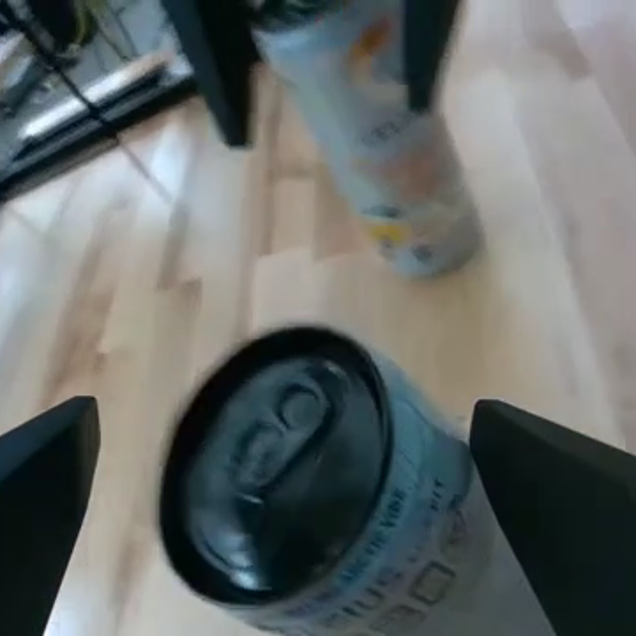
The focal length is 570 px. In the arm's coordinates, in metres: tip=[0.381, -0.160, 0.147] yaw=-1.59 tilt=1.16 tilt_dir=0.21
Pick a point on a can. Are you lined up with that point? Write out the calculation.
Can: at (329, 43)
Going straight down, the gripper lands at: (463, 630)
Error right in the picture ≈ 0.027 m (as if seen from straight overhead; perspective puts the point's pixel left of the landing spot)
Error up in the picture ≈ 0.160 m
Picture right, in the arm's axes = (cos(yaw), sin(yaw)) = (cos(-1.59), sin(-1.59)) = (-0.019, -1.000)
Picture up, in the arm's axes = (-sin(yaw), cos(yaw)) = (1.000, -0.019)
Move = error right × picture right + error up × picture up = 0.027 × (-0.019, -1.000) + 0.160 × (1.000, -0.019) = (0.159, -0.030) m
New position = tip + move = (0.381, -0.160) + (0.159, -0.030) = (0.540, -0.190) m
Distance to move = √(0.159² + (-0.030)²) = 0.162 m
Lined up (within 0.02 m)? 0.162 ≥ 0.02, so no
